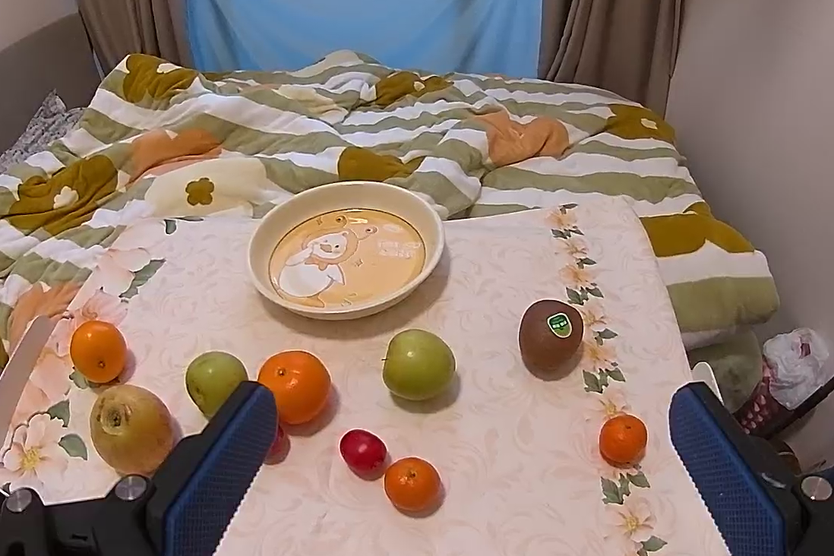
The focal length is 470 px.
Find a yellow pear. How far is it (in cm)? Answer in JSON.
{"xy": [131, 428], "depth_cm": 25.2}
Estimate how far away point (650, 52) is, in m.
1.399
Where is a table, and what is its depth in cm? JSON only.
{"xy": [471, 535], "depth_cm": 27.3}
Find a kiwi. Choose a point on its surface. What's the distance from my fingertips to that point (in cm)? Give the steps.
Where the fingertips would meet: pixel (475, 384), depth ≈ 12.9 cm
Kiwi: pixel (551, 339), depth ≈ 36.3 cm
Ahead = object depth - fingertip depth = 36.3 - 12.9 = 23.4 cm
Right of the fingertips ≈ 6.2 cm
Down from the fingertips ≈ 3.0 cm
Distance = √(ahead² + right² + down²) = √(23.4² + 6.2² + 3.0²) = 24.4 cm
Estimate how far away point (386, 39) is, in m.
1.531
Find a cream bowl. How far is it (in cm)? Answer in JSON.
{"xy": [345, 259], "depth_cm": 46.8}
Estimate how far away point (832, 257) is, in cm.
67.7
